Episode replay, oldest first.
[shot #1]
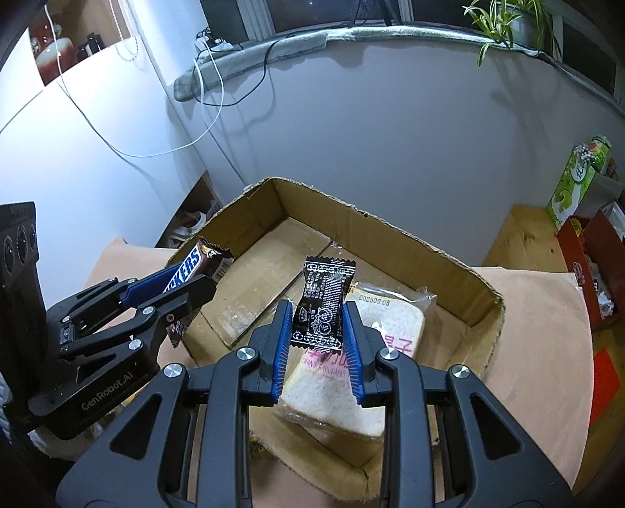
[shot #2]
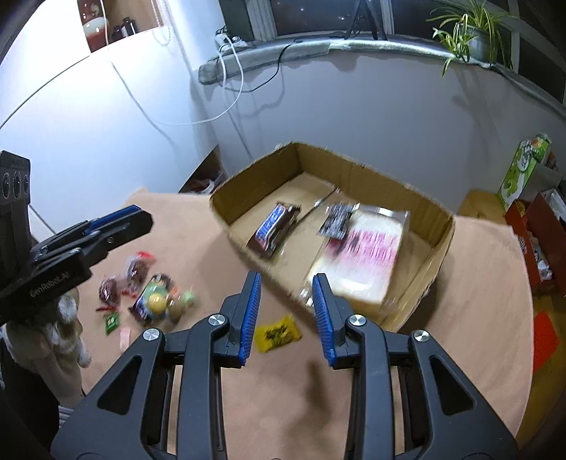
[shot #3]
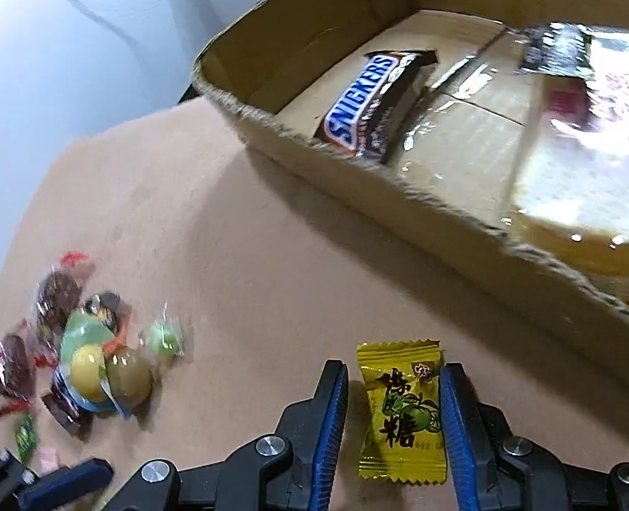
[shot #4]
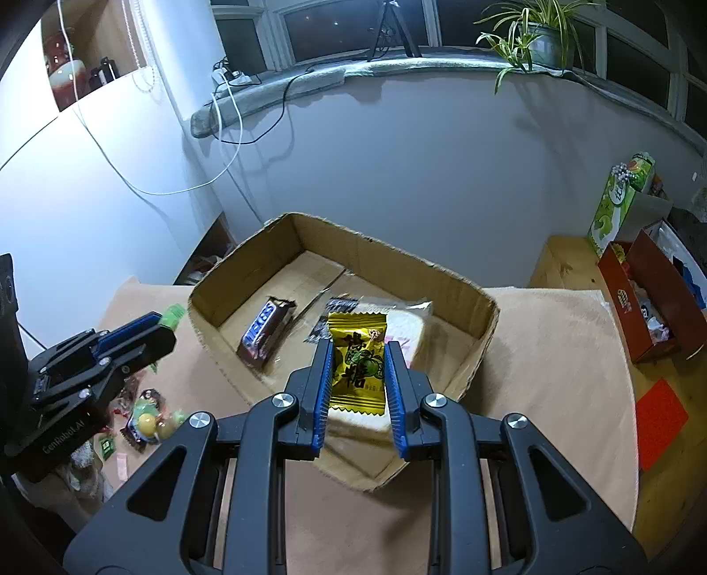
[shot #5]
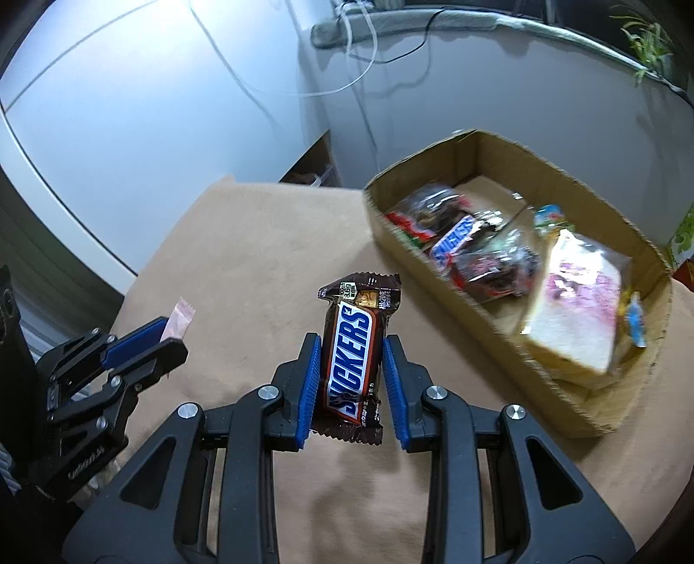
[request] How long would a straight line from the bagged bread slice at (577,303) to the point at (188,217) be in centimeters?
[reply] About 51.3 cm.
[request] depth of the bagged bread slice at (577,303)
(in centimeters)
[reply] About 13.8 cm.
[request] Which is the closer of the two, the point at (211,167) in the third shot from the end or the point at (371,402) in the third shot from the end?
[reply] The point at (371,402) in the third shot from the end.
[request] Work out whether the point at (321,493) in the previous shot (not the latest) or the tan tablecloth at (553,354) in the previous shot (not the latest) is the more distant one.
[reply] The tan tablecloth at (553,354) in the previous shot (not the latest).
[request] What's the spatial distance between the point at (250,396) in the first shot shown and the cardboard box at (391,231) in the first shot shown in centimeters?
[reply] About 15.7 cm.
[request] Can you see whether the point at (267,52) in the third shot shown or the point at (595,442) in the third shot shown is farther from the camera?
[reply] The point at (267,52) in the third shot shown.
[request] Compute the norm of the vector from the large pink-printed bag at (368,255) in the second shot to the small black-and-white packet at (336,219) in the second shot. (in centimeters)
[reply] About 5.0 cm.
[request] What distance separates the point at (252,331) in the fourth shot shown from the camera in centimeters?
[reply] About 25.3 cm.
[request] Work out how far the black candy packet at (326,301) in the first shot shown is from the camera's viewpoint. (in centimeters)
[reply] About 11.9 cm.
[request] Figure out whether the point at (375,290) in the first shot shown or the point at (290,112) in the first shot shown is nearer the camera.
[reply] The point at (375,290) in the first shot shown.
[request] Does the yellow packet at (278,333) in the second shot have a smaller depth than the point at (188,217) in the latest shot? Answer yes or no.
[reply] Yes.
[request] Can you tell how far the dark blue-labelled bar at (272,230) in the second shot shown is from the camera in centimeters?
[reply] About 26.4 cm.
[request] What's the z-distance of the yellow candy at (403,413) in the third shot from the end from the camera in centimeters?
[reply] About 11.1 cm.
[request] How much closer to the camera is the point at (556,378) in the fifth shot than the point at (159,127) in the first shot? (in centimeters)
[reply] 35.8 cm.
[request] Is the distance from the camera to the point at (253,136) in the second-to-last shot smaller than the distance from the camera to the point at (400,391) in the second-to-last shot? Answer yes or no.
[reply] No.
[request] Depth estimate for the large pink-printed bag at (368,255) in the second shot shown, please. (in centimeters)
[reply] About 20.3 cm.
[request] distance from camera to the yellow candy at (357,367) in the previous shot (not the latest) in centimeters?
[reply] About 11.8 cm.
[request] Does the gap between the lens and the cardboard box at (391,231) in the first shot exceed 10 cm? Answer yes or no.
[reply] Yes.
